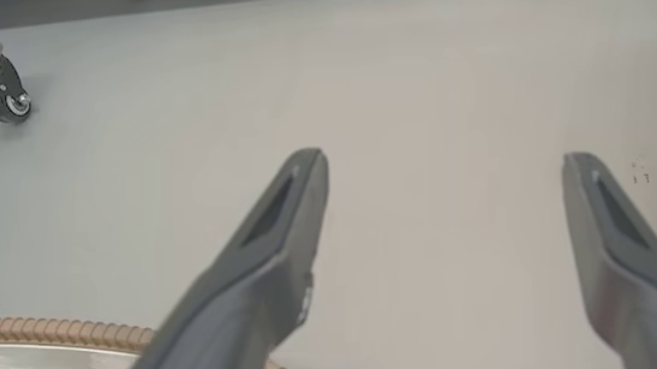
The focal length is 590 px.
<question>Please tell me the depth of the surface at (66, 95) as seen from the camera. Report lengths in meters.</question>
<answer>0.66 metres</answer>
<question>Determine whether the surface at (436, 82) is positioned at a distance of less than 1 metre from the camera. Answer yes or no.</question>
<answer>Yes</answer>
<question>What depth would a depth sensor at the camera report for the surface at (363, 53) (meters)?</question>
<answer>0.57 metres</answer>
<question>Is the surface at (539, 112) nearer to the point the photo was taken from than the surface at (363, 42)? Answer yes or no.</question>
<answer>Yes</answer>
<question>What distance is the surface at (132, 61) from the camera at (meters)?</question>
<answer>0.66 metres</answer>
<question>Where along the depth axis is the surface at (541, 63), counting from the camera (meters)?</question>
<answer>0.49 metres</answer>
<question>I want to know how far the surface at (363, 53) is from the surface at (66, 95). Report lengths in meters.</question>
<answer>0.32 metres</answer>
